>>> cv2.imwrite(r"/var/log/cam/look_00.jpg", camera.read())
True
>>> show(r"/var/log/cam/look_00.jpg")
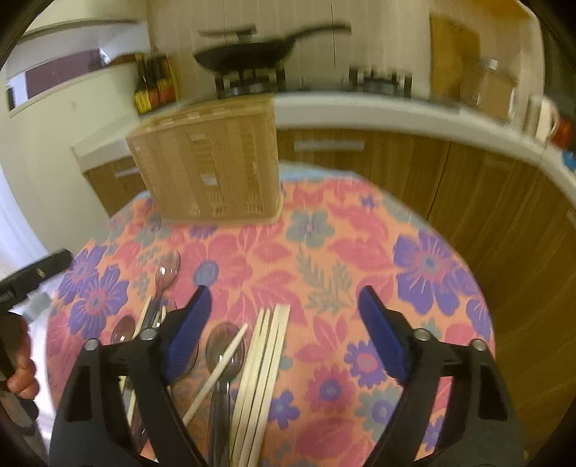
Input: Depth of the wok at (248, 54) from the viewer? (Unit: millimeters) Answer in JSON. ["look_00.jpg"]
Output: {"estimate_mm": 433}
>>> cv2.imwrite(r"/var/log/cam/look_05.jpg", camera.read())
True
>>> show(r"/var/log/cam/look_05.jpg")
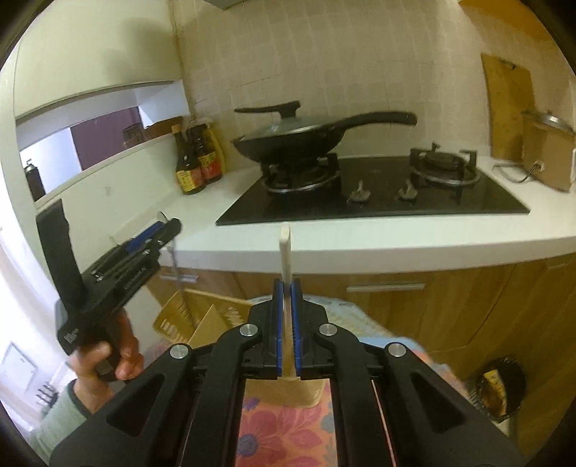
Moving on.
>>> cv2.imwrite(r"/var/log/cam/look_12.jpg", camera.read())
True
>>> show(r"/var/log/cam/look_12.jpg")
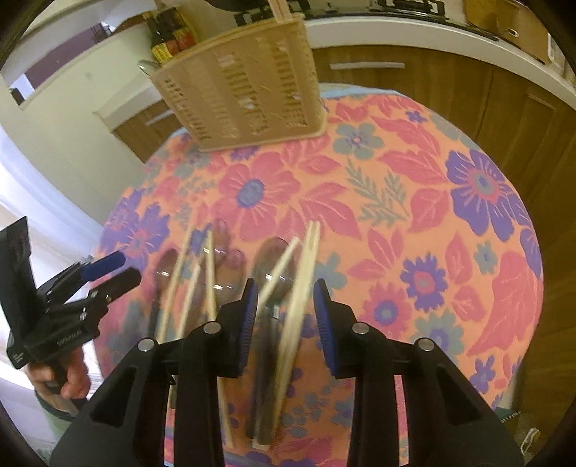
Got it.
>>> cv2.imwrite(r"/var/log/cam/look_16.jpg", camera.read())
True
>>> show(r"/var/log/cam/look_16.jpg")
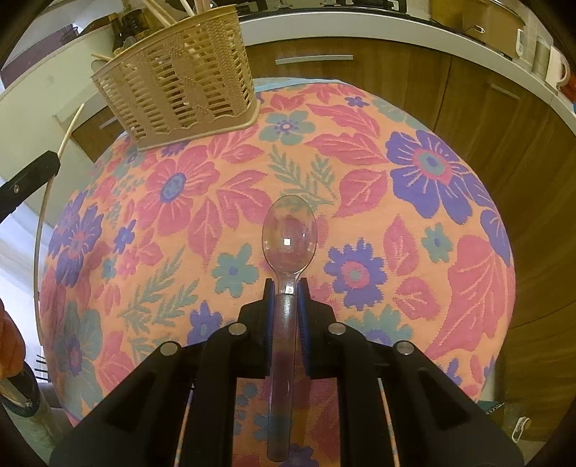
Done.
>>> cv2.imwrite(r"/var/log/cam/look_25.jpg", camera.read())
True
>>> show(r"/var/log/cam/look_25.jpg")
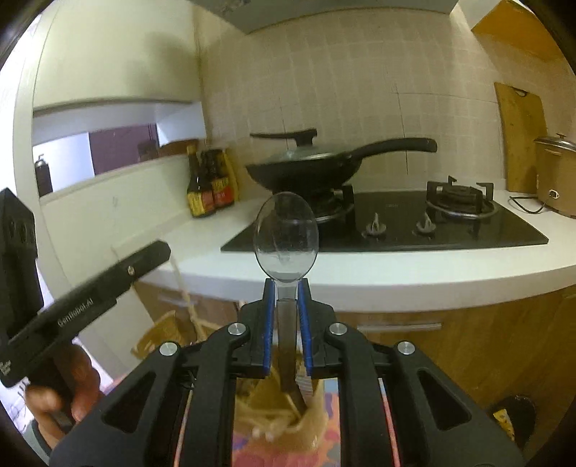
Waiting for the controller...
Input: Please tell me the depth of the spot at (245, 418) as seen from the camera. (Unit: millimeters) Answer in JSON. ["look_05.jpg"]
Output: {"estimate_mm": 225}
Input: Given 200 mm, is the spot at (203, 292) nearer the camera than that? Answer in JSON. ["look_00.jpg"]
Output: {"estimate": true}
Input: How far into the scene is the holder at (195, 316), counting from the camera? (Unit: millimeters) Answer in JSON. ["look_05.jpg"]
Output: {"estimate_mm": 263}
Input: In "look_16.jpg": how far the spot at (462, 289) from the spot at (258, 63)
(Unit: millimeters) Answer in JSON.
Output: {"estimate_mm": 454}
